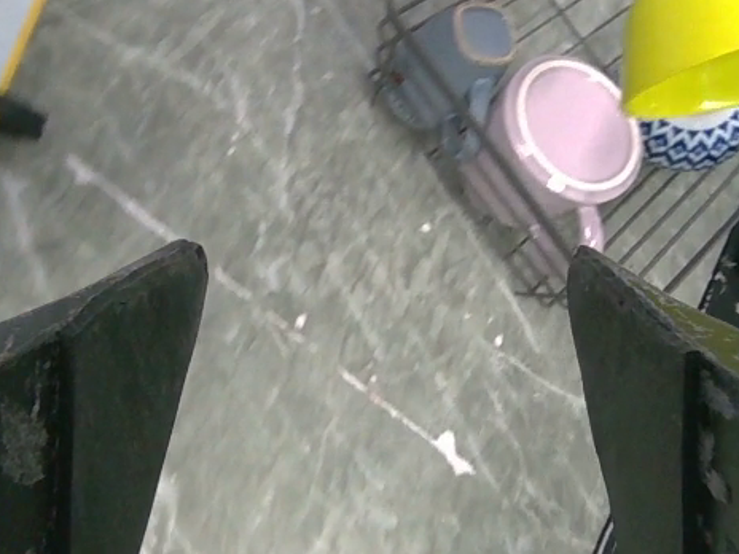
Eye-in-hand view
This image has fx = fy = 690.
Not the length, the width: how wide is the blue-grey cup (cm)? No need to be exact. Tell me briefly.
The estimated width of the blue-grey cup is 7 centimetres.

How far does the blue-grey cup lie from the point of view of this shot (cm)? No need to be exact. Tell me briefly.
The blue-grey cup sits 42 centimetres from the camera.

